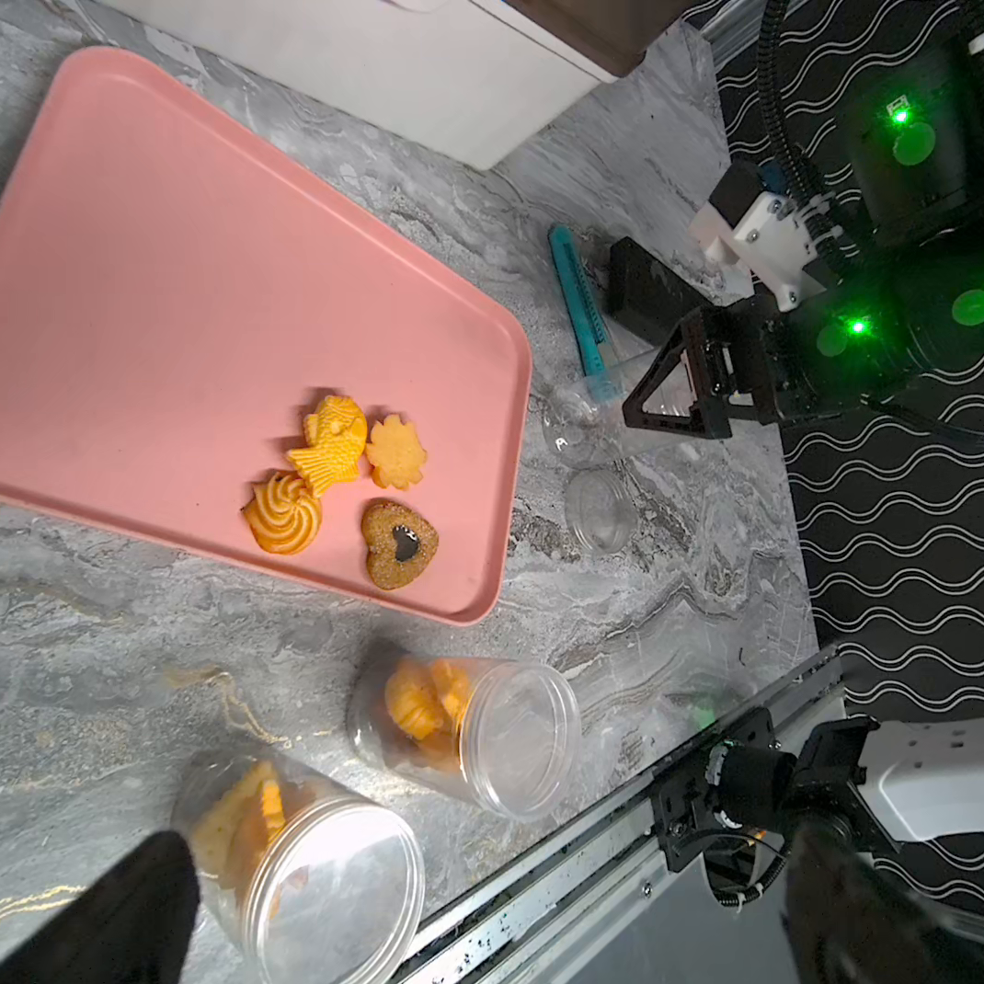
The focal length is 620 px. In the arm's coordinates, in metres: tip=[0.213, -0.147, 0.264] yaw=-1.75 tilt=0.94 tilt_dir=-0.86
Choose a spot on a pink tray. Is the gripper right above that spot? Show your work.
Pink tray: at (180, 292)
Going straight down, the gripper lands at: (138, 734)
Gap right in the image ≈ -0.002 m
Gap up in the image ≈ 0.203 m
Image right, in the arm's axes = (cos(yaw), sin(yaw)) = (cos(-1.75), sin(-1.75)) = (-0.178, -0.984)
Image up, in the arm's axes = (-sin(yaw), cos(yaw)) = (0.984, -0.178)
Move = gap right × image right + gap up × image up = -0.002 × (-0.178, -0.984) + 0.203 × (0.984, -0.178) = (0.200, -0.034) m
New position = tip + move = (0.213, -0.147) + (0.200, -0.034) = (0.413, -0.181) m
Distance to move = √(0.200² + (-0.034)²) = 0.203 m
Lined up (within 0.02 m)? 0.203 ≥ 0.02, so no
